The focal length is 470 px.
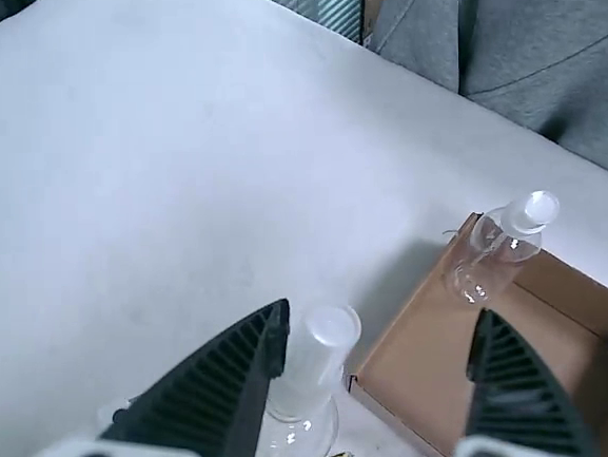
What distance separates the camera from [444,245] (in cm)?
37.4

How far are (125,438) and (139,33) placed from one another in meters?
0.48

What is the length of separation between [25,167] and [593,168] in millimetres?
487

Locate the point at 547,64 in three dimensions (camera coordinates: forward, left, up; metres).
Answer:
(0.392, -0.203, 0.136)

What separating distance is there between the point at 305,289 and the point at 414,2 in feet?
0.91

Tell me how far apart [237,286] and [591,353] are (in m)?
0.26

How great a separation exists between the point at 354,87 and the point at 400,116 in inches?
2.14

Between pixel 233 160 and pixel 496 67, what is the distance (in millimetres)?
248

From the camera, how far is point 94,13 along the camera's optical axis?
19.72 inches

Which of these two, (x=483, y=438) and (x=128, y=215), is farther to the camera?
(x=128, y=215)

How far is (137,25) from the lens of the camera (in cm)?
49.2

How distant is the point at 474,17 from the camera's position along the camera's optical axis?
0.40 m

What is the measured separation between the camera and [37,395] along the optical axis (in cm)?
33.3

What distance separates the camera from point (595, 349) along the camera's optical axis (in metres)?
0.33

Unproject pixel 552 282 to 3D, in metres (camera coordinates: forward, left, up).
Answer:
(0.330, -0.176, -0.038)

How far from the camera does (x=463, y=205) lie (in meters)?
0.39

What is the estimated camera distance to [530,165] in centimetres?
40.7

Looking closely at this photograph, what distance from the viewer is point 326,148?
421 mm

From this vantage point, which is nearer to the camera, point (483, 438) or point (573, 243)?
point (483, 438)

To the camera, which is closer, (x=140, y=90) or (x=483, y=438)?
(x=483, y=438)

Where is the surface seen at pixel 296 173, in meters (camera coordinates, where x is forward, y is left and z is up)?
(0.409, 0.006, 0.047)
